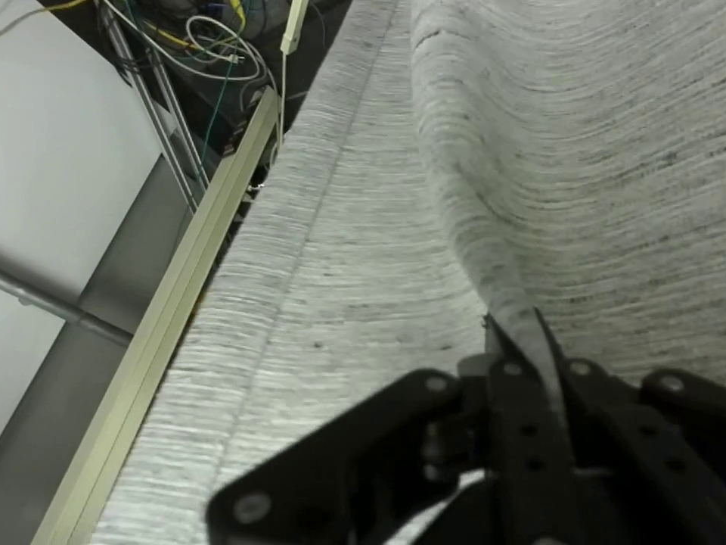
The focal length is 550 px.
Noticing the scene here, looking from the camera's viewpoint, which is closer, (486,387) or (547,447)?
(547,447)

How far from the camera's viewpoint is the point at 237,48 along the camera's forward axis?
1.781m

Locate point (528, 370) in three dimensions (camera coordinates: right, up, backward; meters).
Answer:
(0.038, -0.023, -0.125)

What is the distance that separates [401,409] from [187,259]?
1.637 m

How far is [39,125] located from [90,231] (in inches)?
12.28

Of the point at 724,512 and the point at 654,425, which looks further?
the point at 654,425

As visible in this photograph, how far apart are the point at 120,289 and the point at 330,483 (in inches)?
70.32

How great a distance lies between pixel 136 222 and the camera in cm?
181.7

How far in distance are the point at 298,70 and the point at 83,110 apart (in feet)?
2.115

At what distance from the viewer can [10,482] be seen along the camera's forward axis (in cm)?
143.8

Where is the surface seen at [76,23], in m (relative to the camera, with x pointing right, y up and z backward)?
(-0.850, 0.743, -1.736)

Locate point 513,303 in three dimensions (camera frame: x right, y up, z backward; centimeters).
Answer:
(4.2, -0.9, -15.0)

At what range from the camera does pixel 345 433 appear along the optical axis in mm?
105

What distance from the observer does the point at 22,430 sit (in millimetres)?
1492

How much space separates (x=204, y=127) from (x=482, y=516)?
6.588 feet

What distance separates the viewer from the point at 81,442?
4.495ft

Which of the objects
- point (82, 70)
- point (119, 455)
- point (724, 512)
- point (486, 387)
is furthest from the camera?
point (82, 70)

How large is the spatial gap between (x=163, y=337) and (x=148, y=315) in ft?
0.287

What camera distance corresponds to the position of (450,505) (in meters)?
0.090

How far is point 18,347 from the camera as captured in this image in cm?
150.3

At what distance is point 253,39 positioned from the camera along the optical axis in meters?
1.750

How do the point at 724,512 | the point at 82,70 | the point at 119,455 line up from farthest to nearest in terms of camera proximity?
the point at 82,70, the point at 119,455, the point at 724,512

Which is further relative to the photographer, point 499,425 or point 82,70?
point 82,70
